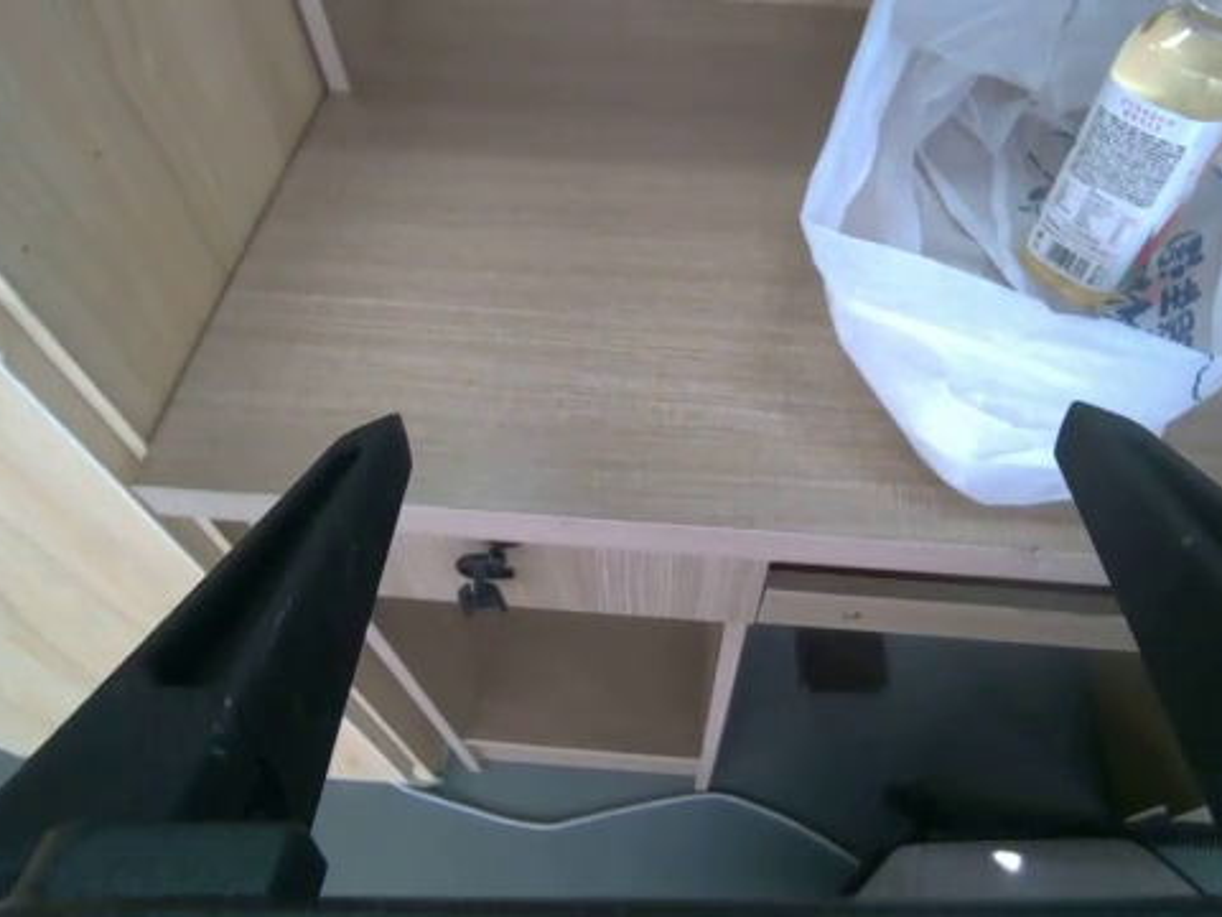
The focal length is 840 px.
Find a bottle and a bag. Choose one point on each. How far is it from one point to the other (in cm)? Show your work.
Bottle: at (1192, 72), depth: about 36.2 cm
Bag: at (976, 72), depth: about 52.7 cm
Offset across the image: about 8.5 cm
Depth offset = 52.7 - 36.2 = 16.5 cm
Straight-line distance = sqrt(offset across the image^2 + depth offset^2) = sqrt(8.5^2 + 16.5^2) = 18.6 cm
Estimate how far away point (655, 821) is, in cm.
96.5
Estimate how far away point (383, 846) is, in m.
0.952
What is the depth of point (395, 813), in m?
0.969
